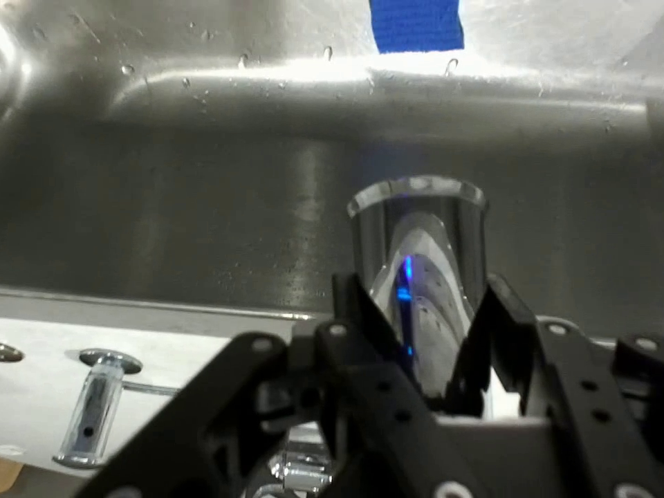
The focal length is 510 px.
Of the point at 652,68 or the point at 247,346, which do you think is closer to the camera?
the point at 247,346

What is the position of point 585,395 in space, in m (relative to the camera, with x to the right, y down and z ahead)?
(0.047, 0.027, 0.095)

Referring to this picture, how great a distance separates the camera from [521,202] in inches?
16.64

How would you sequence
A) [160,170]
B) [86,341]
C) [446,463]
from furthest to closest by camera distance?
[160,170] > [86,341] > [446,463]

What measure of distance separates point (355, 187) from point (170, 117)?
0.175 meters

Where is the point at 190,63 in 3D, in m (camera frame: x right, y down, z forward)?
(-0.124, -0.162, 0.442)

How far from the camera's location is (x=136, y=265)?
1.261 feet

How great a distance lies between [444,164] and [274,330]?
0.202m

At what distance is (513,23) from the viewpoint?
16.23 inches

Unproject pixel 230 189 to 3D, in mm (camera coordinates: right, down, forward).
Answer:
(-84, -49, 418)

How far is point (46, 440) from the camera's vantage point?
77.9 cm

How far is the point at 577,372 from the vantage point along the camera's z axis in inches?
4.05

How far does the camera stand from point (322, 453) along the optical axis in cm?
36.7

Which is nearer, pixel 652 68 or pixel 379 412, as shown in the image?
pixel 379 412

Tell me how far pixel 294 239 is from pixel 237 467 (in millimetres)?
302

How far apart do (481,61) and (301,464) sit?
1.173 feet

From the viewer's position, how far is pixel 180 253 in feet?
1.281

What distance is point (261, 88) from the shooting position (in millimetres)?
452

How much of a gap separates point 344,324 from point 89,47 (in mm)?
410

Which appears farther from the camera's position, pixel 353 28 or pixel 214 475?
pixel 353 28

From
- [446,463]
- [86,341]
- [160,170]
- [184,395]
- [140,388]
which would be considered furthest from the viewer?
[140,388]

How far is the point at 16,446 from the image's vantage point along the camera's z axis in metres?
0.858

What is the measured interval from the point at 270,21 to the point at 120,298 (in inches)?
9.85
